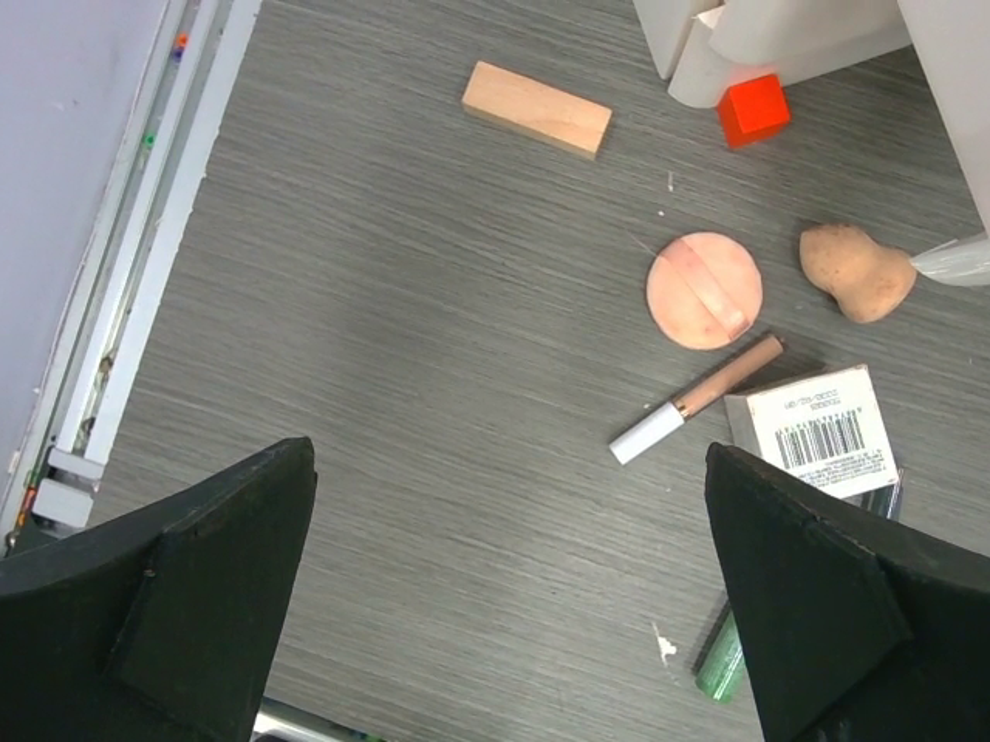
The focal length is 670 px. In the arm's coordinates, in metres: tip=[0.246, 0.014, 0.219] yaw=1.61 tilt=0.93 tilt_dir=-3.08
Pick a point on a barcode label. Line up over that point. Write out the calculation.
Barcode label: pixel (822, 439)
Spot straight below the gripper: (527, 430)
Gap right in the picture: about 0.134 m
Gap up in the picture: about -0.002 m
Picture right, in the arm's axes = (cos(yaw), sin(yaw)) = (cos(1.61), sin(1.61)) = (-0.039, 0.999)
Picture up, in the arm's axes = (-sin(yaw), cos(yaw)) = (-0.999, -0.039)
Move = gap right * picture right + gap up * picture up = 0.134 * (-0.039, 0.999) + (-0.002) * (-0.999, -0.039) = (-0.003, 0.134) m
Goal = tip + move = (0.246, 0.014) + (-0.003, 0.134) = (0.243, 0.148) m
Distance to move = sqrt((-0.003)^2 + 0.134^2) = 0.134 m
Already lined up (within 0.02 m)? 0.134 >= 0.02, so no
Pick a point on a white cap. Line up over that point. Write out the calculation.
White cap: pixel (662, 421)
Spot straight below the gripper: (527, 430)
Gap right in the picture: about 0.069 m
Gap up in the picture: about 0.005 m
Picture right, in the arm's axes = (cos(yaw), sin(yaw)) = (cos(1.61), sin(1.61)) = (-0.039, 0.999)
Picture up, in the arm's axes = (-sin(yaw), cos(yaw)) = (-0.999, -0.039)
Move = gap right * picture right + gap up * picture up = 0.069 * (-0.039, 0.999) + 0.005 * (-0.999, -0.039) = (-0.008, 0.069) m
Goal = tip + move = (0.246, 0.014) + (-0.008, 0.069) = (0.238, 0.083) m
Distance to move = sqrt((-0.008)^2 + 0.069^2) = 0.069 m
Already lined up (within 0.02 m)? 0.069 >= 0.02, so no
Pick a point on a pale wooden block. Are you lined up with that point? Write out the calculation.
Pale wooden block: pixel (508, 99)
Spot straight below the gripper: (527, 430)
Gap right in the picture: about -0.009 m
Gap up in the picture: about 0.170 m
Picture right, in the arm's axes = (cos(yaw), sin(yaw)) = (cos(1.61), sin(1.61)) = (-0.039, 0.999)
Picture up, in the arm's axes = (-sin(yaw), cos(yaw)) = (-0.999, -0.039)
Move = gap right * picture right + gap up * picture up = -0.009 * (-0.039, 0.999) + 0.170 * (-0.999, -0.039) = (-0.169, -0.016) m
Goal = tip + move = (0.246, 0.014) + (-0.169, -0.016) = (0.077, -0.002) m
Distance to move = sqrt((-0.169)^2 + (-0.016)^2) = 0.170 m
Lined up (within 0.02 m)? 0.170 >= 0.02, so no
